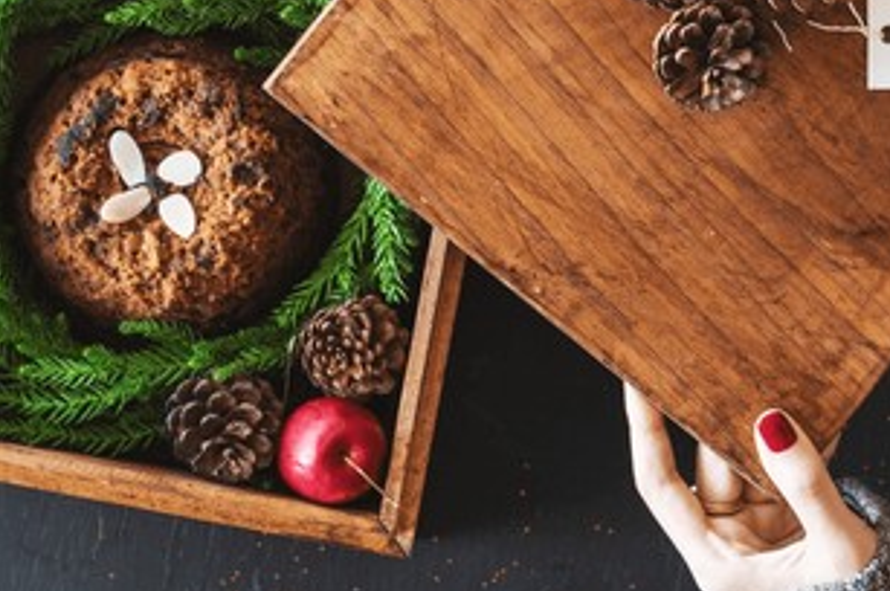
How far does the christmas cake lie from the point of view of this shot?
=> 91.3 centimetres
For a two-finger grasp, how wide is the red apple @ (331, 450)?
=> 4.5 centimetres
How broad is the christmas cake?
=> 12.6 centimetres
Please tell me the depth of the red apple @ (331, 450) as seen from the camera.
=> 91.2 centimetres
